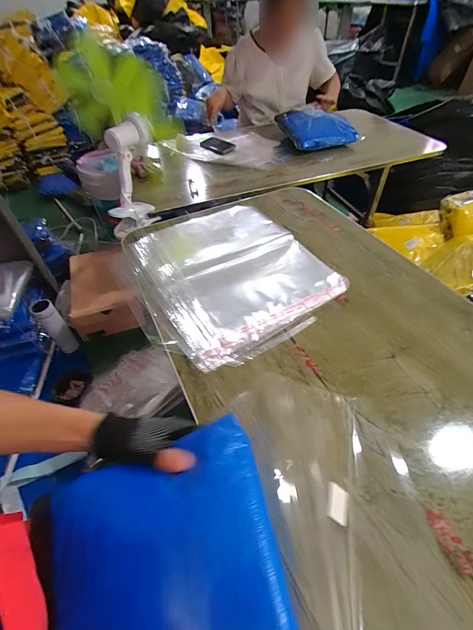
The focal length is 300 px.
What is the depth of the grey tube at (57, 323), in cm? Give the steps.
Endpoints: (36, 301), (73, 352)
Actual size ≈ 22.7 cm
Apparent size = √((73 − 36)² + (352 − 301)²) = 63 px
Depth = focal length × actual size / apparent size = 300 × 22.7 / 63 = 108.1 cm
